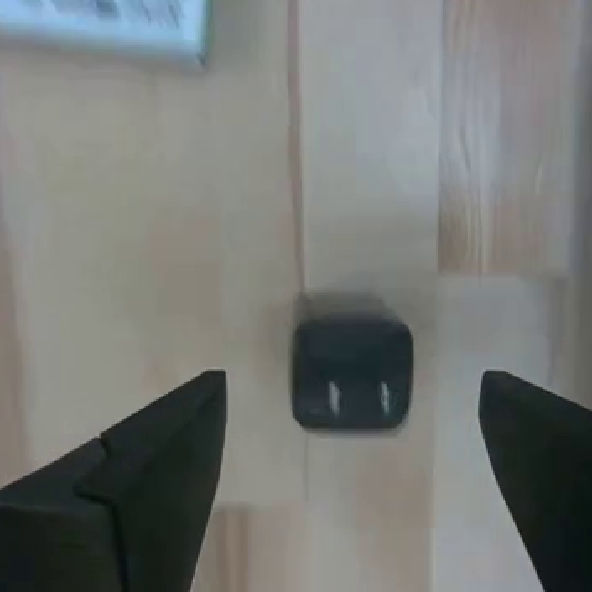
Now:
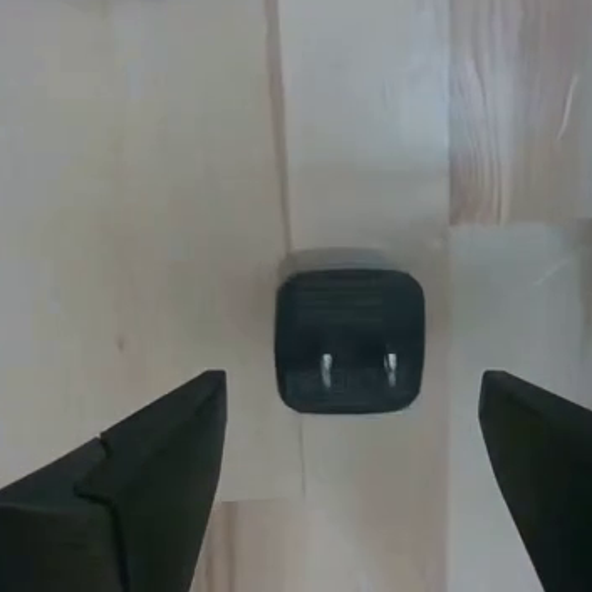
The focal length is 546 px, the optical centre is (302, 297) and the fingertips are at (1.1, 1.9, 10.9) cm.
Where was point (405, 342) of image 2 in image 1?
[396, 375]
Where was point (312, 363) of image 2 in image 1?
[321, 390]
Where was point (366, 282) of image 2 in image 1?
[367, 325]
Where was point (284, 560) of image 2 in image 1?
[288, 563]
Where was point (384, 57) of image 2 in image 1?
[387, 133]
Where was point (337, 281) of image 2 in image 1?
[343, 325]
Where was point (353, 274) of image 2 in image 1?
[356, 320]
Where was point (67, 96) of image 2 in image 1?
[121, 159]
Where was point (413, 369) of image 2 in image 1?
[403, 396]
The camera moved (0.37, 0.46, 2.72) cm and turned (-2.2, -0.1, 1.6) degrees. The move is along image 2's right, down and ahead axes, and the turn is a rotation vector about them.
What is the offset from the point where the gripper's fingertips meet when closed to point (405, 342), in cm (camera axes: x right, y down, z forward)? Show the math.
Same point in image 1: (396, 375)
Lens distortion: small, but the shift is too small to rely on once the turn is undone
Depth by eye: about 11.4 cm
Right of the camera = (x - centre x) * depth / focal length = (405 - 302) * 11.4 / 546 = 2.2 cm
Down from the camera = (y - centre y) * depth / focal length = (342 - 297) * 11.4 / 546 = 0.9 cm
Offset = (right, down, depth) - fingertips = (2.2, 0.9, 11.4) - (1.1, 1.9, 10.9) = (1.1, -1.0, 0.5) cm
Between the fingers? maybe
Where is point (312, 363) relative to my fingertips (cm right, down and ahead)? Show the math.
Same point in image 1: (321, 390)
Lens distortion: small
With the camera's turn undone = (321, 390) rotated by (2.2, 0.1, -1.6) degrees = (324, 368)
Parallax in x = 324 - 312 = 12 px
Pixels from centre = 324 - 302 = 22 px
Depth = (focal length * move right - pixels from centre * move ahead) / parallax = (546 * 0.37 - 22 * 2.72) / 12 = (202.02 - 59.84) / 12 = 142.18 / 12 = 11.8 cm
Right of the camera = (x - centre x) * depth / focal length = (312 - 302) * 11.8 / 546 = 0.2 cm
Down from the camera = (y - centre y) * depth / focal length = (363 - 297) * 11.8 / 546 = 1.4 cm
Offset = (right, down, depth) - fingertips = (0.2, 1.4, 11.8) - (1.1, 1.9, 10.9) = (-0.9, -0.5, 0.9) cm
Between the fingers? maybe
